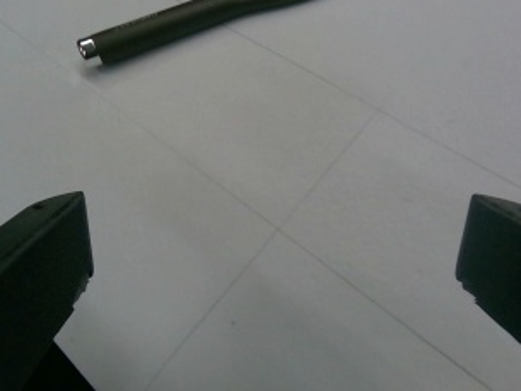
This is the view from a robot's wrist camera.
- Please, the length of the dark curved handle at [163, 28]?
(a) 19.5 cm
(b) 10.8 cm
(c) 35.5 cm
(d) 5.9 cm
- b
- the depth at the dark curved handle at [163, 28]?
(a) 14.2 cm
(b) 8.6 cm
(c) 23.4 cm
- c
